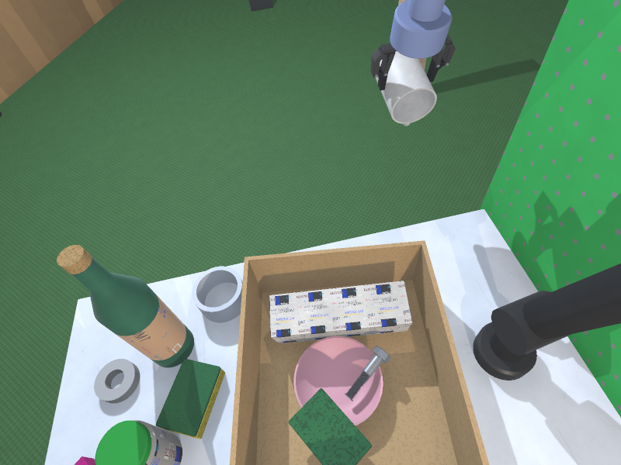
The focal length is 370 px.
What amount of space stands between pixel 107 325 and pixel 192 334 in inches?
7.65

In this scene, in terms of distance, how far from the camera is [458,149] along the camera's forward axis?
1.91 m

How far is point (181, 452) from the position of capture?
1.802ft

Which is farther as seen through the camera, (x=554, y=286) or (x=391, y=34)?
(x=554, y=286)

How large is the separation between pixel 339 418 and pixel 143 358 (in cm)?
36.8

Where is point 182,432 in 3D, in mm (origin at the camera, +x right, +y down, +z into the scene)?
(-190, 298, 548)

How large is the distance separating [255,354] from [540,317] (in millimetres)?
410

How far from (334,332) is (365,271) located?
0.13 meters

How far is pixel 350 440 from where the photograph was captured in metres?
0.49

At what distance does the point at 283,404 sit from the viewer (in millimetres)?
584

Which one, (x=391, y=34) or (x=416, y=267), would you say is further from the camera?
(x=416, y=267)

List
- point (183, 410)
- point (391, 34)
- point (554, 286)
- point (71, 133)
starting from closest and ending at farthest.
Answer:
point (391, 34)
point (183, 410)
point (554, 286)
point (71, 133)

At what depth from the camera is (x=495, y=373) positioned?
0.57 metres

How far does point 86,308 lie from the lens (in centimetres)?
72.5

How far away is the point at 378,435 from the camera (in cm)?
54.6

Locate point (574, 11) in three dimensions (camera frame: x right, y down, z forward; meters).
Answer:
(0.332, -0.279, 0.463)

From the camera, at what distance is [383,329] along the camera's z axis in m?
0.60

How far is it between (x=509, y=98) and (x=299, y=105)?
1.23 m

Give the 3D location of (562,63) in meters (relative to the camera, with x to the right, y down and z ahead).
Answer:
(0.341, -0.229, 0.498)

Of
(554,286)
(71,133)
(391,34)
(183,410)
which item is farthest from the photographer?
(71,133)

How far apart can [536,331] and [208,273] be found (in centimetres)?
52.9

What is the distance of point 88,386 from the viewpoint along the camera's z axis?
2.076ft
